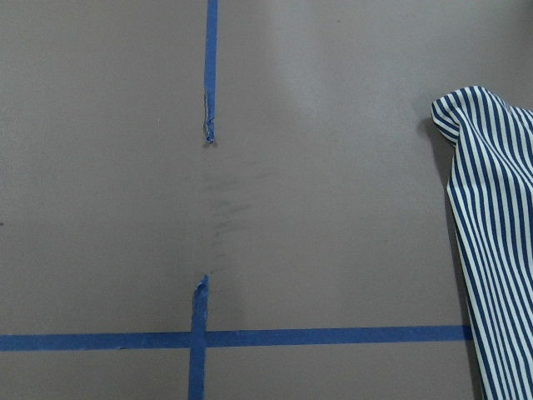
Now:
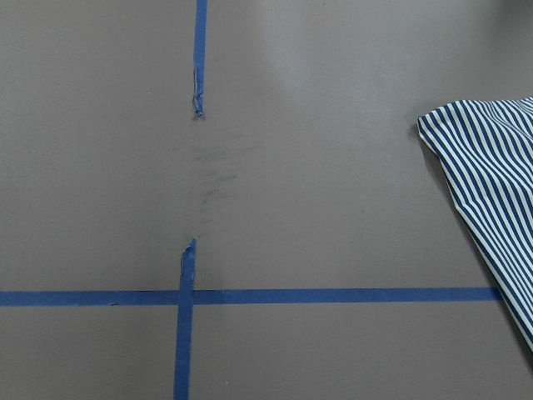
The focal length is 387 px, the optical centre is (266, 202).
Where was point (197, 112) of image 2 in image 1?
[209, 138]
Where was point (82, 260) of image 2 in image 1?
[89, 300]
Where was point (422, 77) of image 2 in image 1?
[445, 94]
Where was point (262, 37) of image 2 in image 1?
[275, 57]
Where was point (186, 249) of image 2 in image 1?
[198, 287]
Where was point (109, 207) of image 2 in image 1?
[117, 242]
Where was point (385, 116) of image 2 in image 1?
[406, 137]
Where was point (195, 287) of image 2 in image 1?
[207, 328]
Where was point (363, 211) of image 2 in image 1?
[386, 241]
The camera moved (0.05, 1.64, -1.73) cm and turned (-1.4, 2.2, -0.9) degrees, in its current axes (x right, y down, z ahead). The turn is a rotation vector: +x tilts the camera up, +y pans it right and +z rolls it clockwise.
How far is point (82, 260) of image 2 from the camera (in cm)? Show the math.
In image 1: (89, 300)
Lens distortion: small
Without the rotation = (89, 300) rotated by (1.4, -2.2, 0.9) degrees = (70, 289)
Disparity in y = 289 - 260 = 29 px
Pixels from centre = 289 - 202 = 87 px
Depth = (focal length * move down - pixels from centre * move ahead) / disparity = (387 * 1.64 - 87 * (-1.73)) / 29 = (634.68 - (-150.51)) / 29 = 785.19 / 29 = 27.1 cm
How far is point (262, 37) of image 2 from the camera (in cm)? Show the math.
In image 1: (275, 57)
Lens distortion: small
Without the rotation = (275, 57) rotated by (1.4, -2.2, 0.9) degrees = (263, 46)
Disparity in y = 46 - 37 = 9 px, too small to triangulate
Depth ≈ 36.3 cm
